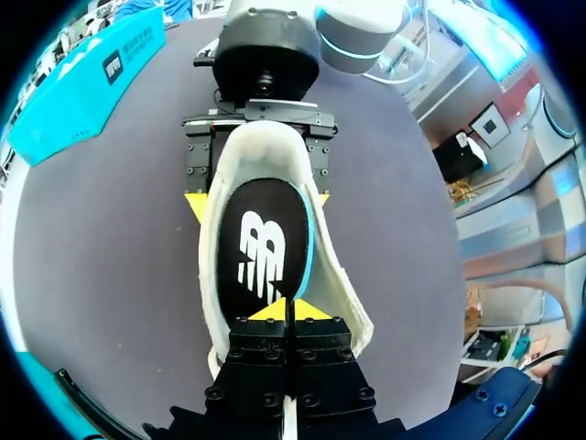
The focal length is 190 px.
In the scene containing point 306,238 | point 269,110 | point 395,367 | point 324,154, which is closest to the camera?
point 306,238

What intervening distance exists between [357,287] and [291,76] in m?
0.210

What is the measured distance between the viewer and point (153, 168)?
178 millimetres

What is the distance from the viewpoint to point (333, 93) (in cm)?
29.0

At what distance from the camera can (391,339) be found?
19.5 centimetres

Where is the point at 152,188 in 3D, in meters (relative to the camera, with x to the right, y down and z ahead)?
(-0.154, -0.040, 0.172)

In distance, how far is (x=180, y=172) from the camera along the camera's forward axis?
0.186 meters

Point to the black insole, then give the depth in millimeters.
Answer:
(264, 252), 108 millimeters

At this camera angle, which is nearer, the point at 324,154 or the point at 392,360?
the point at 324,154

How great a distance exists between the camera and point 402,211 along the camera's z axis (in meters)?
0.251

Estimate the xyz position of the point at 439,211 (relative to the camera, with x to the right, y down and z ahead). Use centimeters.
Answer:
(27.1, -2.4, 28.1)

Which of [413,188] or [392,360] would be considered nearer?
[392,360]

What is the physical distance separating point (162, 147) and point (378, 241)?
0.295 meters

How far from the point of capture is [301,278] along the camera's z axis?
109mm

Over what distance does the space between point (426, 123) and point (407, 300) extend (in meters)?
1.894

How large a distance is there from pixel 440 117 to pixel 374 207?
1.821 m

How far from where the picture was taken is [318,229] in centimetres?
11.3

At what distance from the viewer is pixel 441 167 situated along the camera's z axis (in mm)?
1417
